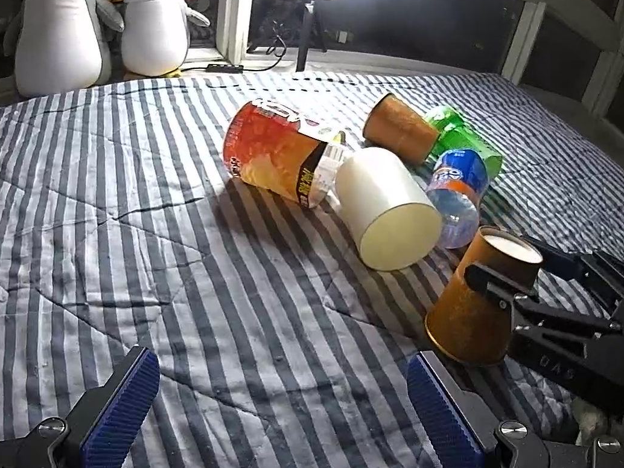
The actual length of the cup at (387, 211) is close to 111 mm.
The blue-and-white striped bed cover at (55, 233) has a depth from the camera of 295 mm.
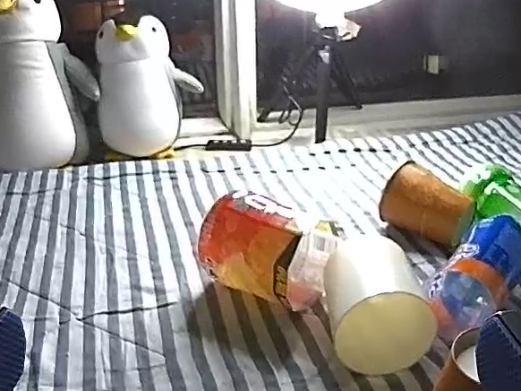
The green bottle at (495, 192) has a depth from the camera of 527 mm.
